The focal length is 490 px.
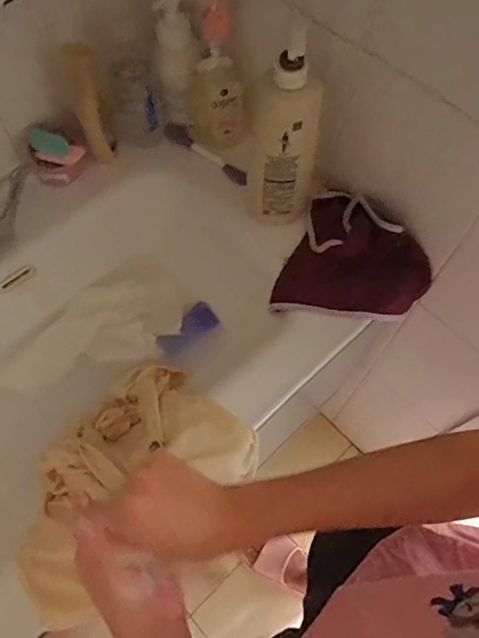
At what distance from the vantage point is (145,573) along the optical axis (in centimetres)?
34.1

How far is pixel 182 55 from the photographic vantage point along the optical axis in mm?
661

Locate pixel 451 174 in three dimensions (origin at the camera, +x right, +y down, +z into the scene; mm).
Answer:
(230, -157, 532)

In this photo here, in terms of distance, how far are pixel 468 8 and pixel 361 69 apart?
5.02 inches

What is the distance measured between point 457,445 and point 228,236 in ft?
1.69

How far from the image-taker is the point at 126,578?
0.33m

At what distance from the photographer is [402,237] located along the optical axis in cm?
61.2

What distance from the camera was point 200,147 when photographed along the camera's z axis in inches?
28.65

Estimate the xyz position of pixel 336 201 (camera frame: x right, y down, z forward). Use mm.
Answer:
(136, -165, 691)

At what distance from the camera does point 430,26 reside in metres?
0.46

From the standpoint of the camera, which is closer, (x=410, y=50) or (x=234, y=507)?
(x=234, y=507)

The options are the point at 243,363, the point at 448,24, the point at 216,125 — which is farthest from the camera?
the point at 243,363

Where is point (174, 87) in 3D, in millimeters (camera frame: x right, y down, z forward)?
(-91, -325, 688)

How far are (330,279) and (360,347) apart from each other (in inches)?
15.27

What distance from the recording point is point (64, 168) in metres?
0.67

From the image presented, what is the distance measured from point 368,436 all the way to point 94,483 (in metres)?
0.74

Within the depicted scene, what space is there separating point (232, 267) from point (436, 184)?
345 mm

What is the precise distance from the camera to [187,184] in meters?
0.76

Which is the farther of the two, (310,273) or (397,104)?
(310,273)

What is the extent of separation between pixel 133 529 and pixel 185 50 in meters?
0.60

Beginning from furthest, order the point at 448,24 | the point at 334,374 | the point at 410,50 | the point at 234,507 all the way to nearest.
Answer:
the point at 334,374 > the point at 410,50 > the point at 448,24 > the point at 234,507

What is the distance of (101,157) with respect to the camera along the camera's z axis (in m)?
0.71

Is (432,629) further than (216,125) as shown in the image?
No
